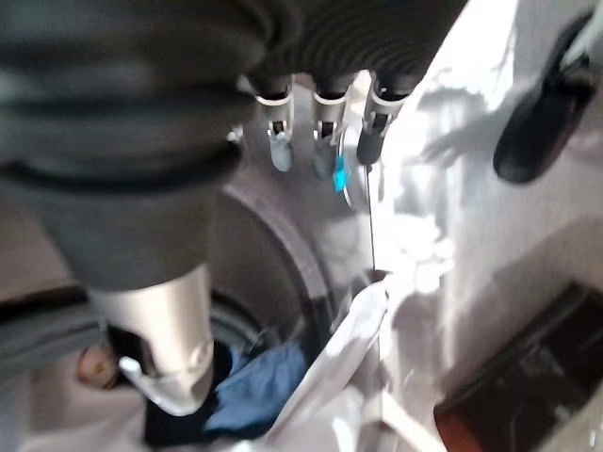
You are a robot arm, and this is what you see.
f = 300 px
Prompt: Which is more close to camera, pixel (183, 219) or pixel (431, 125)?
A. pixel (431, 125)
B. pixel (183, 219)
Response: B. pixel (183, 219)

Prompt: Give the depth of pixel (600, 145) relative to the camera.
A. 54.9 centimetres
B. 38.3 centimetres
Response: B. 38.3 centimetres

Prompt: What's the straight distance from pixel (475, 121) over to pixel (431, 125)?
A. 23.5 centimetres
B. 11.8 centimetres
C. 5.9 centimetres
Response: C. 5.9 centimetres

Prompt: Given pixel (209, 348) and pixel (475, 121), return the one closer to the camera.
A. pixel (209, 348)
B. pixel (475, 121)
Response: A. pixel (209, 348)

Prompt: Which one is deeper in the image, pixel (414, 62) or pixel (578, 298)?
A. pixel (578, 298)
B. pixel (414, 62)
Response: A. pixel (578, 298)

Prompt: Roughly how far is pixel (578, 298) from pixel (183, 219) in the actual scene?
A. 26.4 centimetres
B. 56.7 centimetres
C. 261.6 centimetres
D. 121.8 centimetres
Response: B. 56.7 centimetres

